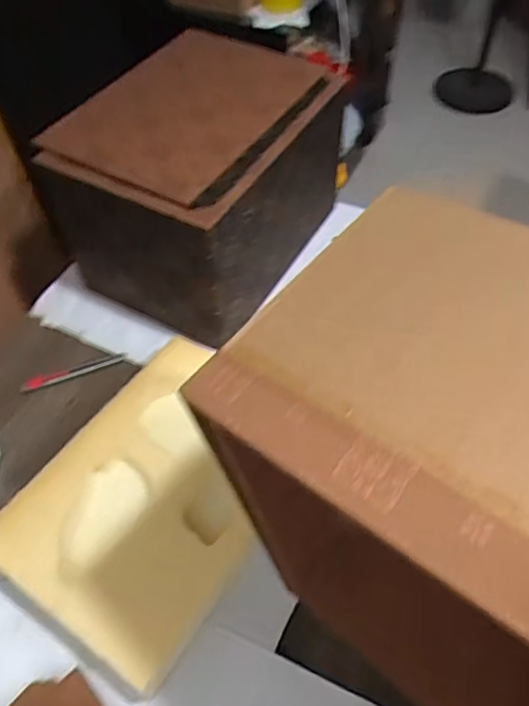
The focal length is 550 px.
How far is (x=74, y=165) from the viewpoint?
2.223 ft

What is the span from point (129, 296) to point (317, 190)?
1.039 ft

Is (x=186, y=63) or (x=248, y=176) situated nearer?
(x=248, y=176)

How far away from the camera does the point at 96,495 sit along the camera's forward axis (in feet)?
2.062

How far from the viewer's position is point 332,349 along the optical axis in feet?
0.933

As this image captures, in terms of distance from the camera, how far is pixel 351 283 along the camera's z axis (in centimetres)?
29.7

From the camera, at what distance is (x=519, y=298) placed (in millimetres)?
278

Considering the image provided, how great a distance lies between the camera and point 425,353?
0.272m

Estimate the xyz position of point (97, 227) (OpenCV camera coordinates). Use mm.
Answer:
(-219, -164, 725)

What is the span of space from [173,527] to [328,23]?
129.6 cm

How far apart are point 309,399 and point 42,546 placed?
447 millimetres

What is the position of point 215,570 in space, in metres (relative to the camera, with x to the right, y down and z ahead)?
(-0.050, 0.220, 0.562)

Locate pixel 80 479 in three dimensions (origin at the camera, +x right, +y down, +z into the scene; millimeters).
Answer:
(-214, 147, 646)

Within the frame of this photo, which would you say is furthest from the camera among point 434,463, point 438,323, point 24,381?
point 24,381

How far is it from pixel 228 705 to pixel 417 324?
442 mm

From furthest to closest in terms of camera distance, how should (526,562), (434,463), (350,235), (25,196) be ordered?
(25,196)
(350,235)
(434,463)
(526,562)

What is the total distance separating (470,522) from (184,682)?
0.431m

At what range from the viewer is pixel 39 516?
24.06 inches

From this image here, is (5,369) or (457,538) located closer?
(457,538)

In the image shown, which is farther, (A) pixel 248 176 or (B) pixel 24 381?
(B) pixel 24 381

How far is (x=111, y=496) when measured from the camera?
2.047ft

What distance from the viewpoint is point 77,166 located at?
0.677 m

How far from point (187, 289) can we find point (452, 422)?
1.692 feet
